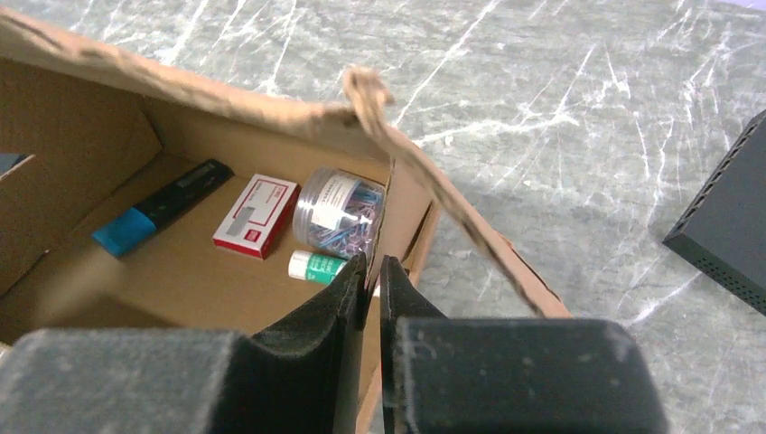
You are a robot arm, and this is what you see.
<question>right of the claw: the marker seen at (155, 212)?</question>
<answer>no</answer>
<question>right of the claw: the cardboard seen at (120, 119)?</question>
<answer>no</answer>
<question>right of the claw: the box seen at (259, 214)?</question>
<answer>no</answer>
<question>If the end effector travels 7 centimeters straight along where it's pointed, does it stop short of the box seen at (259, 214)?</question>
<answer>yes</answer>
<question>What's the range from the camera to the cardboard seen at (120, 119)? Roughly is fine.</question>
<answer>30 centimeters</answer>
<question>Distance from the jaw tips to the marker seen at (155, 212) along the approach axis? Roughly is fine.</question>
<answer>11 centimeters</answer>
